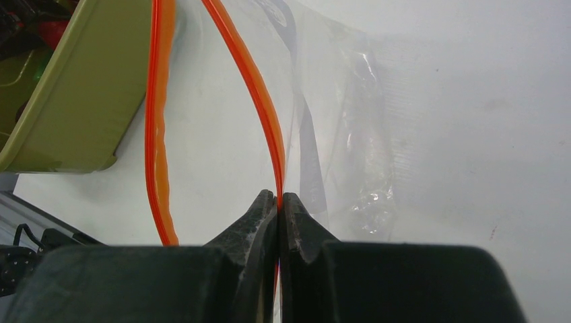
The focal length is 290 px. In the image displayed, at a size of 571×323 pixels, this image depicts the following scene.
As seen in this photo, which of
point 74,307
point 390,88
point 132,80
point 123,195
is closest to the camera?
point 74,307

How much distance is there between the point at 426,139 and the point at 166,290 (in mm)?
363

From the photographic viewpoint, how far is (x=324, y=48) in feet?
1.308

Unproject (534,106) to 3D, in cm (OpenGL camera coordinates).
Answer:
(27.2, 5.8, -31.1)

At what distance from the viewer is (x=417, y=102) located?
1.153ft

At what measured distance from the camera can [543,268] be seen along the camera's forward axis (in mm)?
292

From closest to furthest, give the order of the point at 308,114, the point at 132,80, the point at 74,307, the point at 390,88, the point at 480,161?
the point at 74,307 < the point at 480,161 < the point at 390,88 < the point at 308,114 < the point at 132,80

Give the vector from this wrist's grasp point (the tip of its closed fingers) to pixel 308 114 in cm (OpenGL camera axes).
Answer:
(3.6, 8.1, -24.4)

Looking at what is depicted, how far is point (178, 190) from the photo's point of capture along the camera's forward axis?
0.450 m

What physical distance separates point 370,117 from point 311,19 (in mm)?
167

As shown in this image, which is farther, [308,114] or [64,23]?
[64,23]

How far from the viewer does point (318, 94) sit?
15.47 inches

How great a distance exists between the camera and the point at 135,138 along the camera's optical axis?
19.36 inches

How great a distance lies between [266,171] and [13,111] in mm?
487

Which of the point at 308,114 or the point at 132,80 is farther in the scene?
the point at 132,80

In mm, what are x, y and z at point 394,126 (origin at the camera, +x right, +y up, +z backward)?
(137, 42, -357)

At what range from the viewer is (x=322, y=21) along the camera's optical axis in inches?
15.97

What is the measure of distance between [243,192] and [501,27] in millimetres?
376

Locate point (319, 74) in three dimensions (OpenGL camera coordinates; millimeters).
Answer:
(49, 117, -396)

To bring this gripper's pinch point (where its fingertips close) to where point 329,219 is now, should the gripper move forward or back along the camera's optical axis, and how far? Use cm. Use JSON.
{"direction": "forward", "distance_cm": 21.9}

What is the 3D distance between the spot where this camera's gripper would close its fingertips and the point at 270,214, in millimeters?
36

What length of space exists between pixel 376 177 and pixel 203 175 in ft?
0.821

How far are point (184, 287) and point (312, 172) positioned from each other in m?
0.351

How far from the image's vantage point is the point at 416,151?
0.345 metres

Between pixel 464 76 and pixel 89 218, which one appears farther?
pixel 89 218

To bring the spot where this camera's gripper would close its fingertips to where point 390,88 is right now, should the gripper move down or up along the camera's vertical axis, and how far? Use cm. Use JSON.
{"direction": "up", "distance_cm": 10.8}

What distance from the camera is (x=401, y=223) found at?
341 mm
